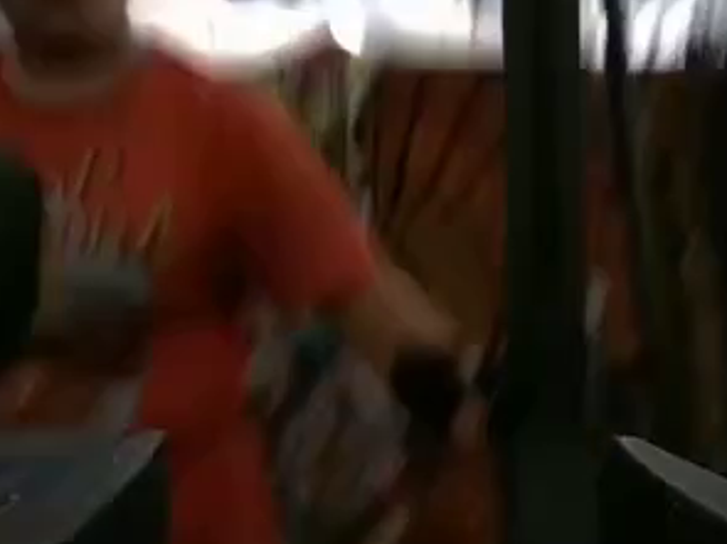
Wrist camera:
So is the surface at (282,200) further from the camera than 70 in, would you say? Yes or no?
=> No.
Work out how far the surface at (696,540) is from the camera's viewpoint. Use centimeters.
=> 8.6 cm.
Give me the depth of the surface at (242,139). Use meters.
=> 0.733 m.
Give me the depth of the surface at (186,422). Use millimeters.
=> 726 mm.
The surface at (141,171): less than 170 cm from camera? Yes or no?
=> Yes.
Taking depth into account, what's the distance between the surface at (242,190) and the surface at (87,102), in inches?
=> 6.3 in.
